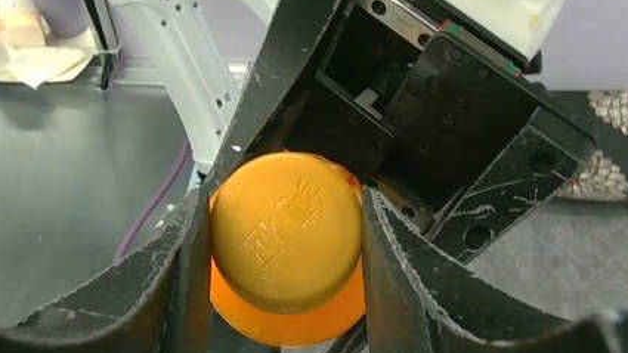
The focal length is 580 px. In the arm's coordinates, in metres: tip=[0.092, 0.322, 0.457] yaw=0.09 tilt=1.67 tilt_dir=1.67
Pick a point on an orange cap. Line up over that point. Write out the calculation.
Orange cap: at (287, 287)
Spot straight below the gripper: (291, 207)
Error right in the picture ≈ -0.001 m
Error up in the picture ≈ -0.021 m
Picture right, in the arm's axes = (cos(yaw), sin(yaw)) = (cos(0.09), sin(0.09)) = (0.996, 0.090)
Picture up, in the arm's axes = (-sin(yaw), cos(yaw)) = (-0.090, 0.996)
Move = error right × picture right + error up × picture up = -0.001 × (0.996, 0.090) + (-0.021) × (-0.090, 0.996) = (0.001, -0.021) m
Target = tip + move = (0.092, 0.322) + (0.001, -0.021) = (0.093, 0.301) m
Length of the move = √(0.001² + (-0.021)²) = 0.021 m
Lined up before the move (within 0.02 m)? 0.021 ≥ 0.02, so no
